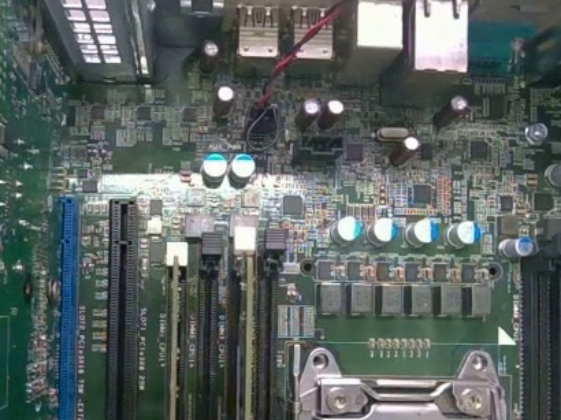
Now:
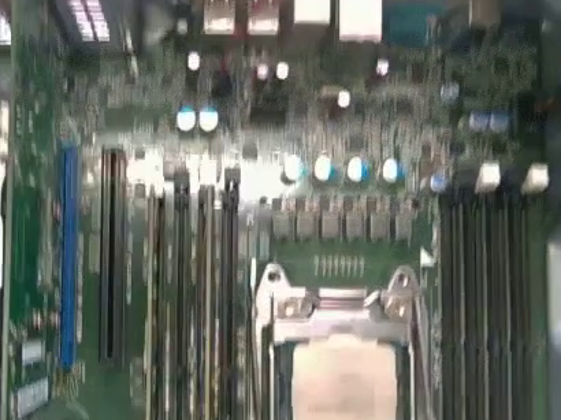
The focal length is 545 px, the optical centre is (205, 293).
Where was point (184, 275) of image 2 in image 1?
[210, 359]
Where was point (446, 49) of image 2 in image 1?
[533, 79]
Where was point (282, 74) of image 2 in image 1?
[335, 109]
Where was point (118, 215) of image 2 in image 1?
[129, 282]
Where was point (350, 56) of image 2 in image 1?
[417, 88]
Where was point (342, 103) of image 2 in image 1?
[410, 146]
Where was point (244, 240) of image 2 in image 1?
[284, 314]
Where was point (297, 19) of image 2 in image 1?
[360, 44]
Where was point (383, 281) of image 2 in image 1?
[453, 366]
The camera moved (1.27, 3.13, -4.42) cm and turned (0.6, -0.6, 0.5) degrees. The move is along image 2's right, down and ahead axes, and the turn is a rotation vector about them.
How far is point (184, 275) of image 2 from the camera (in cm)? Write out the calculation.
In image 1: (210, 359)
Lens distortion: small
Without the rotation = (210, 359) rotated by (-0.6, 0.6, -0.5) degrees = (216, 365)
Parallax in y = 365 - 275 = 90 px
Pixels from centre = 365 - 293 = 72 px
Depth = (focal length * move down - pixels from centre * move ahead) / parallax = (545 * 3.13 - 72 * (-4.42)) / 90 = (1705.85 - (-318.24)) / 90 = 2024.09 / 90 = 22.5 cm
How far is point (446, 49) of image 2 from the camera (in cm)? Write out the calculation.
In image 1: (533, 79)
Lens distortion: small
Without the rotation = (533, 79) rotated by (-0.6, 0.6, -0.5) degrees = (538, 81)
Parallax in x = 538 - 446 = 92 px
Pixels from centre = 538 - 205 = 333 px
Depth = (focal length * move right - pixels from centre * move ahead) / parallax = (545 * 1.27 - 333 * (-4.42)) / 92 = (692.15 - (-1471.86)) / 92 = 2164.01 / 92 = 23.5 cm
